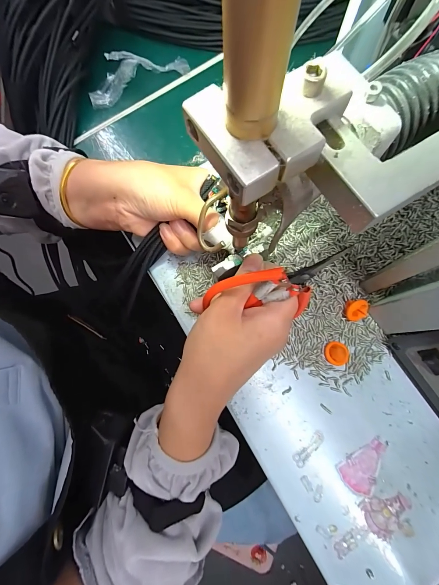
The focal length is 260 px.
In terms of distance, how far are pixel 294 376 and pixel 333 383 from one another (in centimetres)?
3.3

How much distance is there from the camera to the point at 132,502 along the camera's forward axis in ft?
0.632

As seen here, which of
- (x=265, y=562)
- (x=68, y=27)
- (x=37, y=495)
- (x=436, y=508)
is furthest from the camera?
(x=265, y=562)

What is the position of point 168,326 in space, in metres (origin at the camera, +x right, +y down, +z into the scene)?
(-0.084, 0.056, 0.431)

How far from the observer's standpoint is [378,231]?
0.245 meters

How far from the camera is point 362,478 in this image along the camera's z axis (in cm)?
20.4

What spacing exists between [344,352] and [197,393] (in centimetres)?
12.7

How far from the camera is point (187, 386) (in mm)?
170

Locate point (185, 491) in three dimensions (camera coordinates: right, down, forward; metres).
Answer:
(-0.024, 0.137, 0.178)

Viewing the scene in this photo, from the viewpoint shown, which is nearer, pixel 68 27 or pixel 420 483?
pixel 420 483

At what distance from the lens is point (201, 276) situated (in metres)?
0.246

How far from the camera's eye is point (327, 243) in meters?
0.244

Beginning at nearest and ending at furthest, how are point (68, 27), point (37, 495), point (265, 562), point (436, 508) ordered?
1. point (37, 495)
2. point (436, 508)
3. point (68, 27)
4. point (265, 562)

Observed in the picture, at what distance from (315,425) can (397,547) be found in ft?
0.319

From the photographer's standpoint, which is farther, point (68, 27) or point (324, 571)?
point (68, 27)

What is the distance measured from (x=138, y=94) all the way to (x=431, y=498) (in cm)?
48.8

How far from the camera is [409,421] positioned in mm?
213

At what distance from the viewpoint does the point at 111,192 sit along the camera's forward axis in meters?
0.192

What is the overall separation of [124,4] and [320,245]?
376mm

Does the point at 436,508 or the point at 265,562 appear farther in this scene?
the point at 265,562

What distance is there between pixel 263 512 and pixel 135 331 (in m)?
0.348

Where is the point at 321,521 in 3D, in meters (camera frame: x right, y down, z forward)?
(0.079, 0.176, 0.200)

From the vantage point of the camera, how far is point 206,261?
0.248 m
